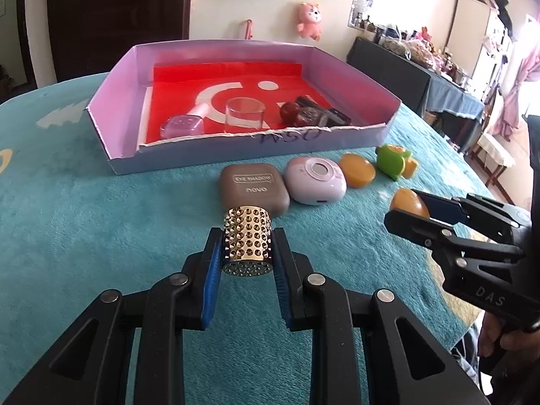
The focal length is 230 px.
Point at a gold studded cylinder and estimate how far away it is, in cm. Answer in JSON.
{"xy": [246, 257], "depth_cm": 10.0}
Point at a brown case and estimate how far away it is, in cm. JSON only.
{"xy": [244, 185], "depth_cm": 16.4}
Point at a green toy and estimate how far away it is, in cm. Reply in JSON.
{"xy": [396, 161], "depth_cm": 19.7}
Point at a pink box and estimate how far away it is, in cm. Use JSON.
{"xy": [116, 107], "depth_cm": 19.7}
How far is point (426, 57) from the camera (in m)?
1.013
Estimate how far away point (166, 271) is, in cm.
12.9
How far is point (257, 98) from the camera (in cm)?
31.0
